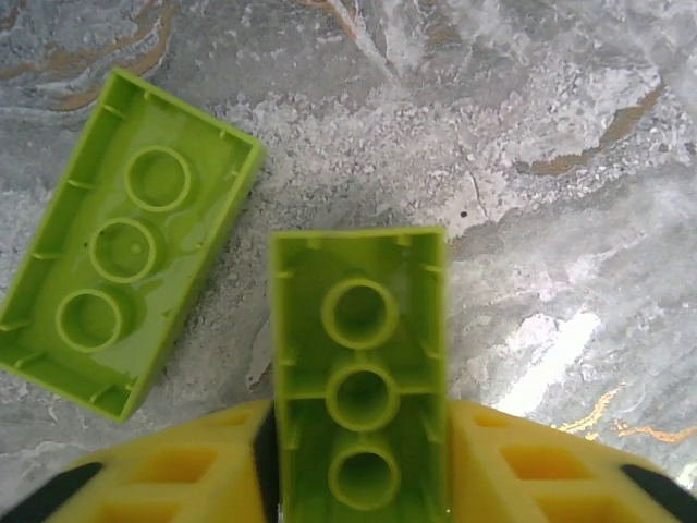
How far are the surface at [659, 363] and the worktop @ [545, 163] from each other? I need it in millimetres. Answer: 57 millimeters
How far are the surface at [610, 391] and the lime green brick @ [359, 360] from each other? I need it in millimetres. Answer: 68 millimeters
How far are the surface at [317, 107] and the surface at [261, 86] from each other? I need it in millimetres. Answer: 13 millimeters
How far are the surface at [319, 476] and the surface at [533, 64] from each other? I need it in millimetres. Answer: 102 millimeters
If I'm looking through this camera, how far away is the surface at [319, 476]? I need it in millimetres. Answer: 86 millimeters
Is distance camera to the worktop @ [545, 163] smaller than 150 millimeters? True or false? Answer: true
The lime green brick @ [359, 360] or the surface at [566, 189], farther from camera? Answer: the surface at [566, 189]
